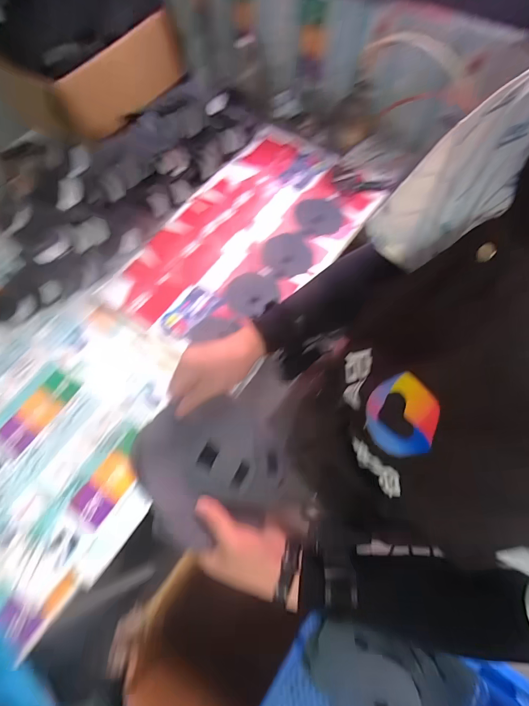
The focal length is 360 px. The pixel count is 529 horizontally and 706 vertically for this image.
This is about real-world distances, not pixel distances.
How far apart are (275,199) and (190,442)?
897mm

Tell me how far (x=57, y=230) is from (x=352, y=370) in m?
0.843

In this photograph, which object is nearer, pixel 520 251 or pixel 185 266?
pixel 520 251

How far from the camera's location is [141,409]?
2.821 feet

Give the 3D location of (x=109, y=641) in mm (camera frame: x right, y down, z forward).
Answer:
(-643, 1194, 1492)

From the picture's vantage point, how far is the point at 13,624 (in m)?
0.707

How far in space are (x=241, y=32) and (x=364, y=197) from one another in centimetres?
75.0

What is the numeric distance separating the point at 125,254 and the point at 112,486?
620 millimetres

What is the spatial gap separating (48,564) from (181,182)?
1036 mm

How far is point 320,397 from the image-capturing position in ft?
1.785

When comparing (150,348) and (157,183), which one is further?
(157,183)

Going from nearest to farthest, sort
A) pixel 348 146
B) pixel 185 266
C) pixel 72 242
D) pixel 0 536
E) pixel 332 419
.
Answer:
pixel 332 419
pixel 0 536
pixel 72 242
pixel 185 266
pixel 348 146

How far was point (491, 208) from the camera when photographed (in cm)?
27.6

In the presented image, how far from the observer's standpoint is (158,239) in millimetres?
1071

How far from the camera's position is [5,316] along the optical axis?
0.968 meters

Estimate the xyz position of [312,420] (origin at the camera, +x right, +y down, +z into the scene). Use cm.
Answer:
(7.3, 10.3, 54.8)

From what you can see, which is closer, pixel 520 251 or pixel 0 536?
pixel 520 251

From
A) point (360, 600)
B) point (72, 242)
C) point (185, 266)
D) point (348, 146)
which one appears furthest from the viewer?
point (348, 146)

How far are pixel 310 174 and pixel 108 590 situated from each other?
1488 millimetres

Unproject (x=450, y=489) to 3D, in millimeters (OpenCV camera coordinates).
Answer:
(162, 119, 313)

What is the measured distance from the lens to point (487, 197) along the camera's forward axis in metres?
0.279

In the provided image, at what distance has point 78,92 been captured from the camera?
120.0cm

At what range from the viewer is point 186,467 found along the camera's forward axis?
45.5 centimetres
